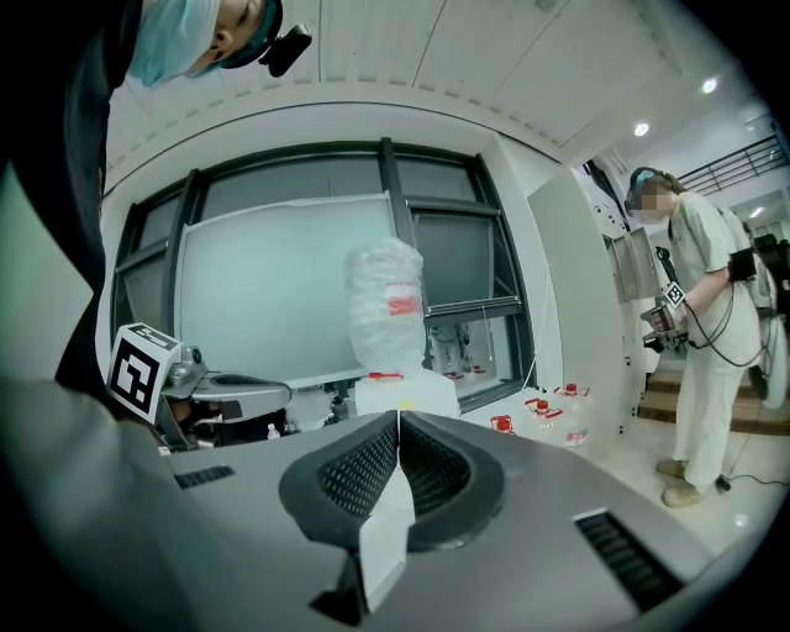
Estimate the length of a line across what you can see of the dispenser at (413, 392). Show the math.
Actual span ≈ 32.4 cm
Edge pixels: (354, 392), (456, 393)
Apparent span = sqrt((456 - 354)^2 + (393 - 392)^2) = 102 px
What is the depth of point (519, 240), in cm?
132.8
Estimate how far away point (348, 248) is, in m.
1.21
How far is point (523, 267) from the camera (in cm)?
133.2
